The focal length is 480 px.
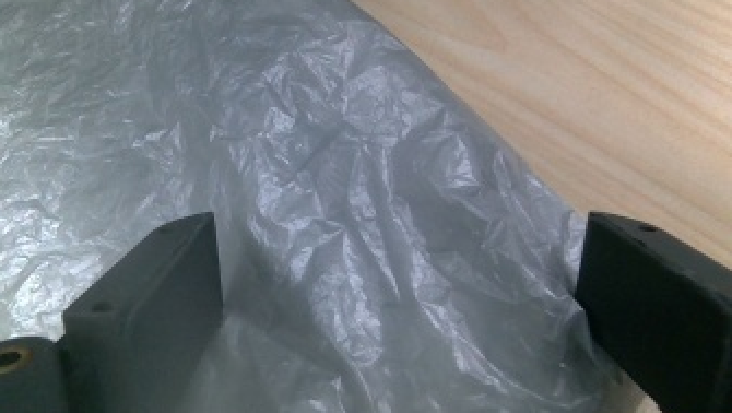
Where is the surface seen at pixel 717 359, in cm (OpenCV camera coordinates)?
(4.5, 2.0, 6.2)

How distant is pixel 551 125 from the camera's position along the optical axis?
0.130 meters

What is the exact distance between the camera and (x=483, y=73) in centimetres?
14.0

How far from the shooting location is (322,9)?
144 millimetres

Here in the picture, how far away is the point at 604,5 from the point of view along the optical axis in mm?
155

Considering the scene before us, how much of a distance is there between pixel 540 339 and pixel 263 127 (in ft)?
0.248

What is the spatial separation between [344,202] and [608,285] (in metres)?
0.052

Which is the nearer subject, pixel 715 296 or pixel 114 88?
pixel 715 296

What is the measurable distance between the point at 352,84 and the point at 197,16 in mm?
58

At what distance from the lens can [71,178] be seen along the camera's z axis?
104mm

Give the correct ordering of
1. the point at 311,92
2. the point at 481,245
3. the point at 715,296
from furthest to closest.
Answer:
the point at 311,92, the point at 481,245, the point at 715,296

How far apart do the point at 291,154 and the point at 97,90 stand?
5.9 centimetres

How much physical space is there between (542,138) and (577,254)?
44 millimetres

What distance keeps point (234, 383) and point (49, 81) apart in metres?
0.098

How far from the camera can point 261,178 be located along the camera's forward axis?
10.4cm

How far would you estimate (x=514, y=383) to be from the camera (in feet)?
0.269

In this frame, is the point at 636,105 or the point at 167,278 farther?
the point at 636,105

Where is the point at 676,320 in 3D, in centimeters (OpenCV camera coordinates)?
(4.4, 1.6, 6.8)

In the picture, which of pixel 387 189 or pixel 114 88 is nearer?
pixel 387 189

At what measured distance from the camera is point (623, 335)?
79mm

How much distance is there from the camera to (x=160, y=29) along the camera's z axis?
139 millimetres

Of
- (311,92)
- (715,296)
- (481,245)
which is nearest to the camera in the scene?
(715,296)

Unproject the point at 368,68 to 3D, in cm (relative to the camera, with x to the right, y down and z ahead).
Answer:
(0.0, -3.6, 12.6)
